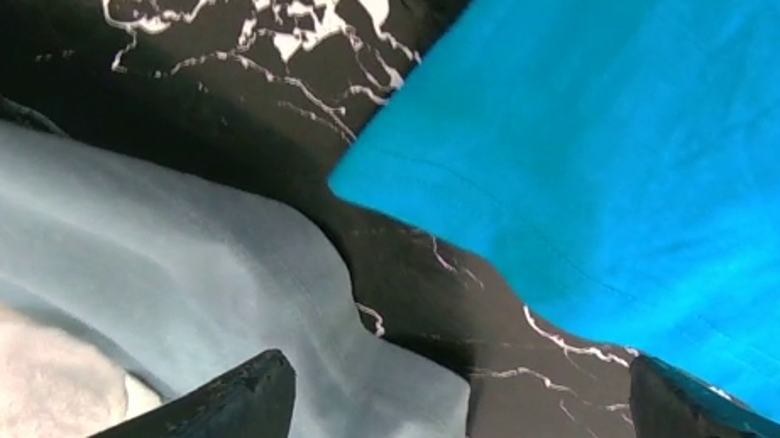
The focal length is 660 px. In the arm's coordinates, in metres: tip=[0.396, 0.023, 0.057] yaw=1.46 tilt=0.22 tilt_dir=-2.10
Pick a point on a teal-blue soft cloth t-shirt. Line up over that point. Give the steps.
Teal-blue soft cloth t-shirt: at (711, 115)
Where the gripper would land: (495, 249)
Offset right in the picture ≈ 0.045 m
Offset up in the picture ≈ 0.046 m
Picture right, in the arm's axes = (cos(yaw), sin(yaw)) = (cos(1.46), sin(1.46)) = (0.111, 0.994)
Picture up, in the arm's axes = (-sin(yaw), cos(yaw)) = (-0.994, 0.111)
Move = offset right × picture right + offset up × picture up = 0.045 × (0.111, 0.994) + 0.046 × (-0.994, 0.111) = (-0.041, 0.050) m
Goal = tip + move = (0.396, 0.023) + (-0.041, 0.050) = (0.355, 0.073) m
Distance to move = √((-0.041)² + 0.050²) = 0.065 m
Lined up to begin with (within 0.02 m)? 0.065 ≥ 0.02, so no
